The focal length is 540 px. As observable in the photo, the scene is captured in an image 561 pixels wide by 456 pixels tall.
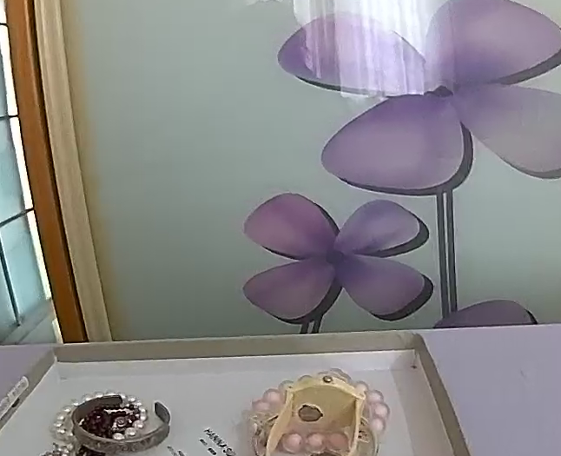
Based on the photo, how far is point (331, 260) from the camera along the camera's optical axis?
0.791 m

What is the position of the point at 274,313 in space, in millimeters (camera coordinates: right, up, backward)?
(-9, -132, -817)

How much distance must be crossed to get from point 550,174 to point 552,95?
12.0 cm

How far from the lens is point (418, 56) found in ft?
2.329

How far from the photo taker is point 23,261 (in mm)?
2517

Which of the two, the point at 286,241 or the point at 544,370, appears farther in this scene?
the point at 286,241

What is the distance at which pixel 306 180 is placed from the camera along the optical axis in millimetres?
764

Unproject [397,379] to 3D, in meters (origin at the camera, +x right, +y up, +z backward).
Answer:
(0.084, -0.105, -0.365)

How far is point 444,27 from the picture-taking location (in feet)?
2.283

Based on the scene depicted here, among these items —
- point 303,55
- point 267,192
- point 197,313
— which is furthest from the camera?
point 197,313

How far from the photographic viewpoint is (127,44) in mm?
727

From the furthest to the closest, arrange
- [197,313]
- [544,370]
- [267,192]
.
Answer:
[197,313]
[267,192]
[544,370]

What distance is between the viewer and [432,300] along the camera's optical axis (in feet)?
2.609

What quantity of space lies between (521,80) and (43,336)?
7.752 ft

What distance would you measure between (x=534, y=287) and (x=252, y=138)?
487 millimetres

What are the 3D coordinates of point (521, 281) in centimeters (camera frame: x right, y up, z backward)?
(37.7, -7.1, -77.7)

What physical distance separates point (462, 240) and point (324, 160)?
0.235 metres

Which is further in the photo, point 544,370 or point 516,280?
point 516,280

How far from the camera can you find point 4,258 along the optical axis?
7.600 feet

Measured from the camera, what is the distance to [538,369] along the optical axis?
369mm

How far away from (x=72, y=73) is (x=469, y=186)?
60.2 cm

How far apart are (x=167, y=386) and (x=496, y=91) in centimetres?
60.6

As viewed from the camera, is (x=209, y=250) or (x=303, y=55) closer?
(x=303, y=55)
